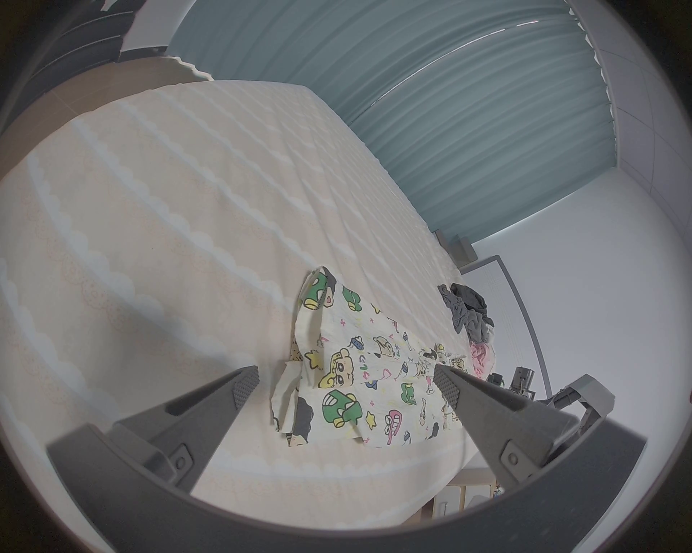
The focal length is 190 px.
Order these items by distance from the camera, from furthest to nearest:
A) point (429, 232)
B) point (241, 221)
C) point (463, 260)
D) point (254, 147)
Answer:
point (463, 260) → point (429, 232) → point (254, 147) → point (241, 221)

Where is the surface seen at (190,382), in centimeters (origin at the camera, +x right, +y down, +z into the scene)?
(-11.2, 7.7, 9.9)

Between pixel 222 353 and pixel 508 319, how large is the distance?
5.819ft

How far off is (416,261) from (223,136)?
0.662 m

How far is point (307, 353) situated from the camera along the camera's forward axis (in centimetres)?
16.2

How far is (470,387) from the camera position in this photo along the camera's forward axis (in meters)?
0.061

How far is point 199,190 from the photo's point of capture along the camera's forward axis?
0.525 ft

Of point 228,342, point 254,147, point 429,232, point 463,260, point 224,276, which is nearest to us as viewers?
point 228,342

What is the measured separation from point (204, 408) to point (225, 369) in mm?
92

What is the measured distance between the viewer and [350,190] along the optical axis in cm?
45.8

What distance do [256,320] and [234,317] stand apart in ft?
0.070

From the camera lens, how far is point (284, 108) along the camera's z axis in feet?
1.323

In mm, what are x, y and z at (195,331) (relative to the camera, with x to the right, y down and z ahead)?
(-116, 43, 117)

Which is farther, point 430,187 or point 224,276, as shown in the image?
point 430,187

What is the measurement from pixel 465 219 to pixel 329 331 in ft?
6.509

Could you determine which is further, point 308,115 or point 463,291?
point 463,291

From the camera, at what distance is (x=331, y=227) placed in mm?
318

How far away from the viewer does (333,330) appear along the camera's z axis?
0.600ft

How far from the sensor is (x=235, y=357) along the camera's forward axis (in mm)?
133

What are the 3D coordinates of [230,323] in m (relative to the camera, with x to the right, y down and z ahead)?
(-0.099, 0.040, 0.142)

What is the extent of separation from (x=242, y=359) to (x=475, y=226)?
2.197m

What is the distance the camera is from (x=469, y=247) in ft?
5.829

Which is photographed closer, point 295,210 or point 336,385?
point 336,385
